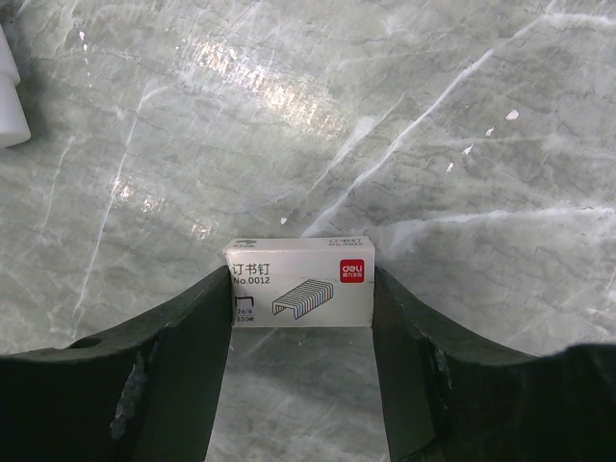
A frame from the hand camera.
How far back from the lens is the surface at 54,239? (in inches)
Depth: 6.0 inches.
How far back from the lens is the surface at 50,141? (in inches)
Depth: 5.7 inches.
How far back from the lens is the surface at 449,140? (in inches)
Depth: 5.6 inches.
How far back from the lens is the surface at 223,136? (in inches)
Depth: 5.7 inches.
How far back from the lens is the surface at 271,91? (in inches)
Depth: 5.6 inches.
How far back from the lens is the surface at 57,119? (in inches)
Depth: 5.7 inches.
